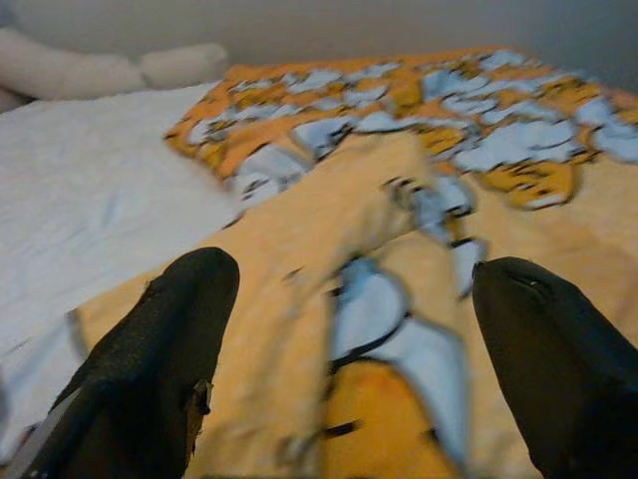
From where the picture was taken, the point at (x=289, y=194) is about 0.51m away.
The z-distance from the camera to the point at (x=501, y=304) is 0.09m.
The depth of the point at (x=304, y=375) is 0.29m.
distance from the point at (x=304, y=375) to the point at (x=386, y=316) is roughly 0.08m
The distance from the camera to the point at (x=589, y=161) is 0.54m.
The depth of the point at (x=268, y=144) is 0.60m.
